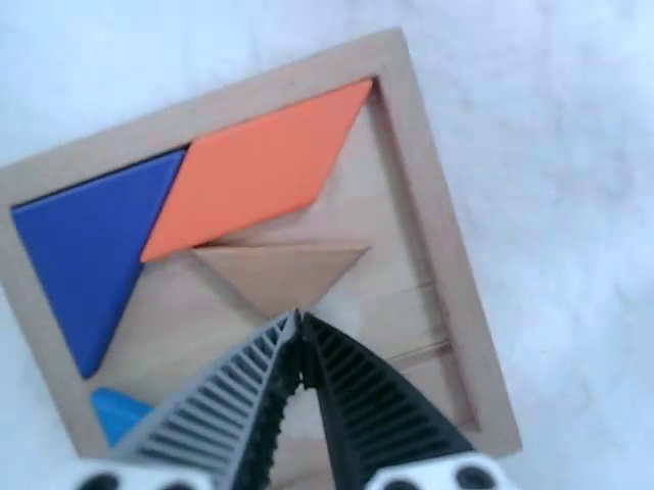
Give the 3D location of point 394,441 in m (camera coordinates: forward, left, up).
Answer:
(0.086, -0.015, -0.037)

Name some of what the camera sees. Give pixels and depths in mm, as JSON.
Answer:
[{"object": "tray", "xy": [449, 235], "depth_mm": 121}]

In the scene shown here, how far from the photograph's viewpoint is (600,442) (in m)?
0.138

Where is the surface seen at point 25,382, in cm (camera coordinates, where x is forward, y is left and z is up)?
(12.9, 8.0, -3.9)

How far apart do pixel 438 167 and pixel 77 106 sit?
9.1cm

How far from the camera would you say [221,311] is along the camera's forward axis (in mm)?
125

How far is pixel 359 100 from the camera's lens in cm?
11.2

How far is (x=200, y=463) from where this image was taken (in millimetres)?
83

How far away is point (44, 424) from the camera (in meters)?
0.131

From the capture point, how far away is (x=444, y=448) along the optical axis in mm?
85

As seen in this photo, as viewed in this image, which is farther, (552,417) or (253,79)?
(552,417)

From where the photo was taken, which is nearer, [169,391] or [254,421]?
[254,421]

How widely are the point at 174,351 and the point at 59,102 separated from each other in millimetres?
70

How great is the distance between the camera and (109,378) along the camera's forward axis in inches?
5.03

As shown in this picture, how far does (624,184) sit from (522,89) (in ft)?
0.125

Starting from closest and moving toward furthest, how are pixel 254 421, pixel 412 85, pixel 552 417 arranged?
pixel 254 421 < pixel 412 85 < pixel 552 417

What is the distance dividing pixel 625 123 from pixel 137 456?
136mm

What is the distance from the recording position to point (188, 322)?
0.126 meters
